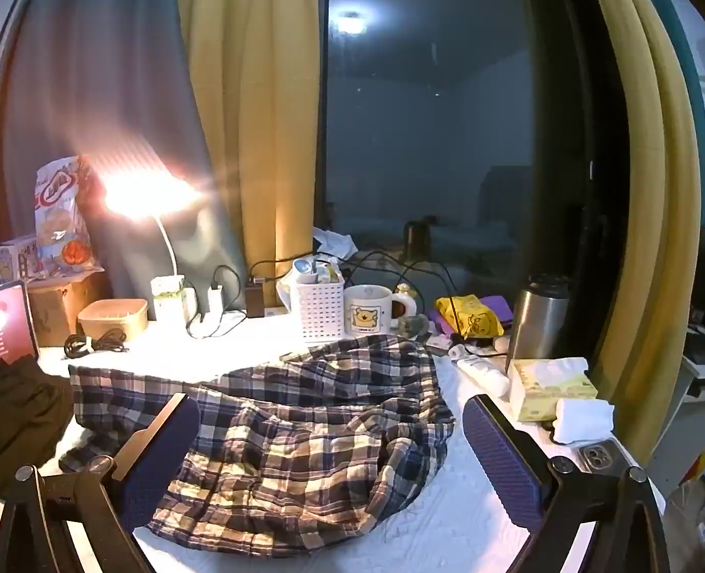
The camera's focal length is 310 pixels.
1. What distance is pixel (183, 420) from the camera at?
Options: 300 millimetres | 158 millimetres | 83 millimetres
83 millimetres
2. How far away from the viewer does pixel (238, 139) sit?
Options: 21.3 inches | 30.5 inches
21.3 inches
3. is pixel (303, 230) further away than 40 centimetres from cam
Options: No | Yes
Yes
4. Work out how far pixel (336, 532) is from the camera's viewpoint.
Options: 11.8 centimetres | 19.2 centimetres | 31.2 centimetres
19.2 centimetres
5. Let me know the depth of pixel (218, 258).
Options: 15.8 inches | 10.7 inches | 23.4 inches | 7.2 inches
23.4 inches
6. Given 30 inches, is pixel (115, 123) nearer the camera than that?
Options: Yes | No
Yes
